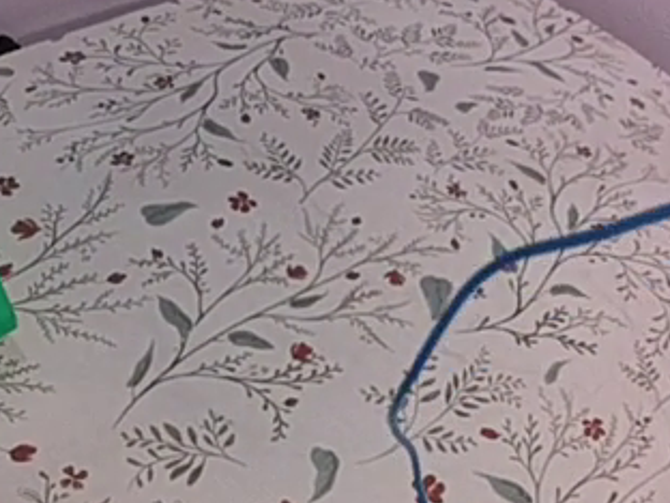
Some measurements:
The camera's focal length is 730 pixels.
In this image, the depth of pixel (194, 291) is roughly 0.377 m.
The nearer to the camera, of pixel (552, 224) and pixel (202, 476), is pixel (202, 476).
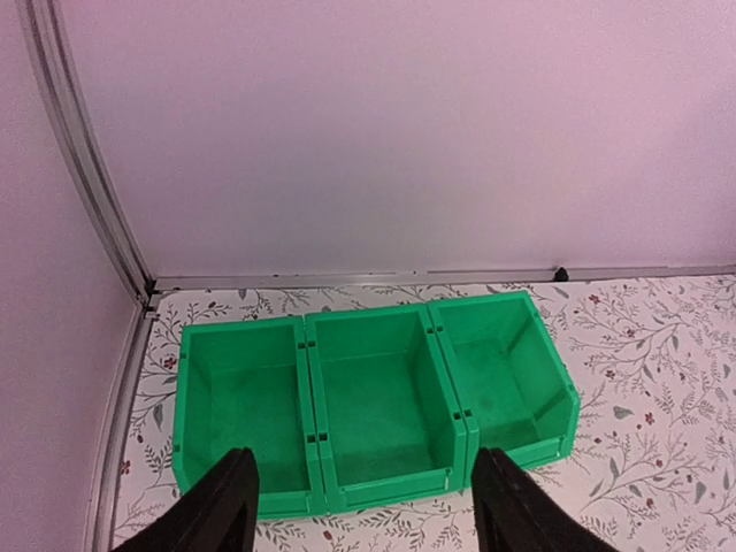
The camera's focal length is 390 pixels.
In this image, the depth of pixel (457, 274) is roughly 0.545 m.
